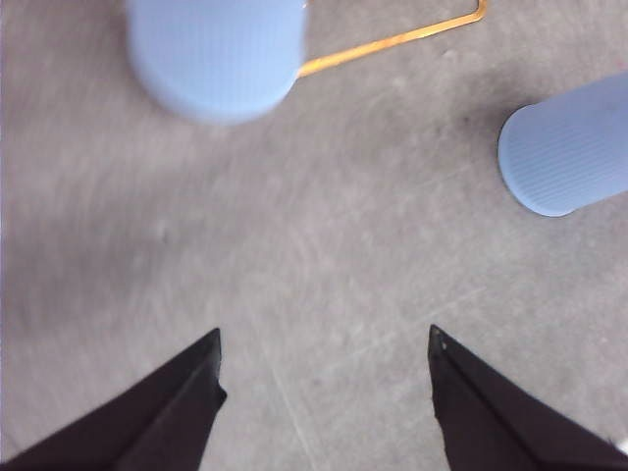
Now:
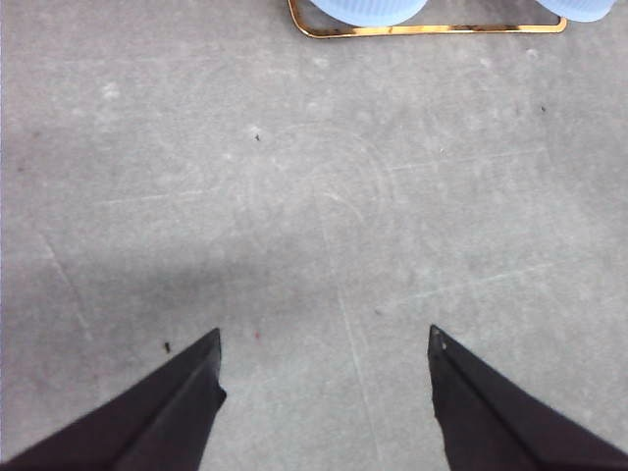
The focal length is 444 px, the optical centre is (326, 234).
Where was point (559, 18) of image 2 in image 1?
[478, 2]
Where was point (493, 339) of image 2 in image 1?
hidden
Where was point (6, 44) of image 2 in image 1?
out of view
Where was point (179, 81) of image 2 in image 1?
[70, 196]
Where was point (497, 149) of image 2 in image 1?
[420, 180]
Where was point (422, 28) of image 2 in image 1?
[325, 61]
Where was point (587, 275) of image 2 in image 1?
[519, 289]
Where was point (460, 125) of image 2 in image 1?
[378, 163]
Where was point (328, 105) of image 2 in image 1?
[235, 179]
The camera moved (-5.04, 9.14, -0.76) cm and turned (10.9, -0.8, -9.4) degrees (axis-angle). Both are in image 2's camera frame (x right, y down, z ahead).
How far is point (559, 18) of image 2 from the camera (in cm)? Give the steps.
Same point in image 1: (478, 2)
Lens distortion: small
With the camera's turn undone = (478, 2) rotated by (-10.9, 0.8, 9.4) degrees = (501, 125)
Disparity in y = 125 - 18 = 107 px
Pixels from centre = 125 - 234 = -109 px
Depth = (focal length × move down - pixels from centre × move ahead) / disparity = (444 × 9.14 - (-109) × (-0.76)) / 107 = (4058.16 - 82.84) / 107 = 3975.32 / 107 = 37.2 cm
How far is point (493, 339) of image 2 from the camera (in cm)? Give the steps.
Same point in image 1: hidden, so can't triangulate
Estimated depth ≈ 27.3 cm
